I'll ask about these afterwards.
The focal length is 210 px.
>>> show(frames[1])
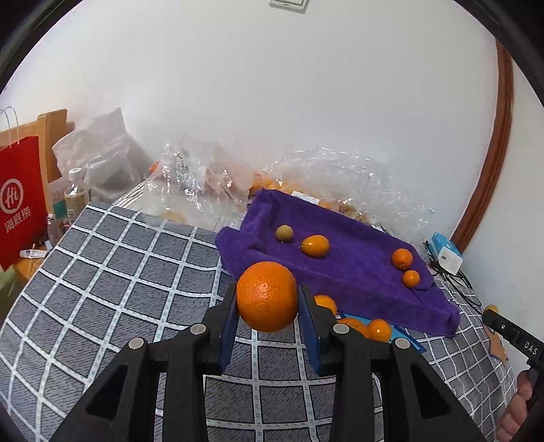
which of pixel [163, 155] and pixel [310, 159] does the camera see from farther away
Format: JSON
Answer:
{"result": "pixel [310, 159]"}
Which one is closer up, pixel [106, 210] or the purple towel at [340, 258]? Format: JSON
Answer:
{"result": "pixel [106, 210]"}
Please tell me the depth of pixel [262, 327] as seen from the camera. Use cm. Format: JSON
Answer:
{"result_cm": 9.8}
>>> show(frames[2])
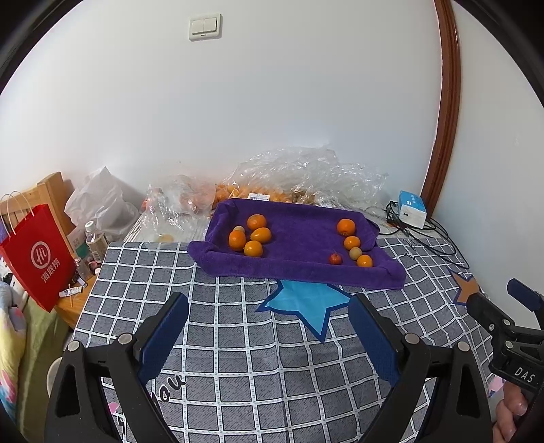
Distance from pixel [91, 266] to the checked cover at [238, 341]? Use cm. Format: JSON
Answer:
{"result_cm": 62.3}
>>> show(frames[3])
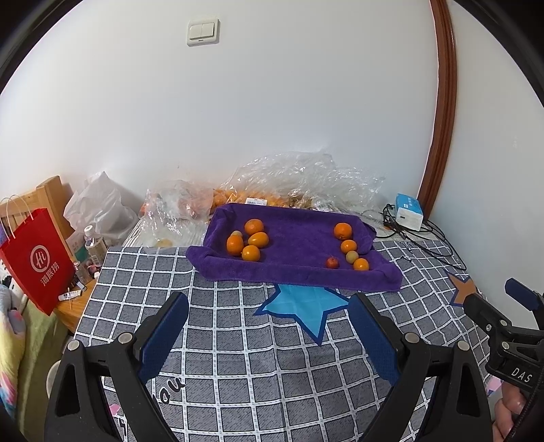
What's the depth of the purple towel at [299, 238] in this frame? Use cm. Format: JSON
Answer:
{"result_cm": 46.4}
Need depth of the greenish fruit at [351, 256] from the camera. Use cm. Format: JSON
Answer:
{"result_cm": 39.1}
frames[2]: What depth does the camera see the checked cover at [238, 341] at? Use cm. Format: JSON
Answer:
{"result_cm": 25.7}
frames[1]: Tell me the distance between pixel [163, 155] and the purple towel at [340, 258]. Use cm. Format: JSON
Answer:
{"result_cm": 34.5}
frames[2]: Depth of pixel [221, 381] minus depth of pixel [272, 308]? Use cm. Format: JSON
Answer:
{"result_cm": -10.2}
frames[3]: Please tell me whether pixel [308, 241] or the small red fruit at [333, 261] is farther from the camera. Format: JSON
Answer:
{"result": "pixel [308, 241]"}
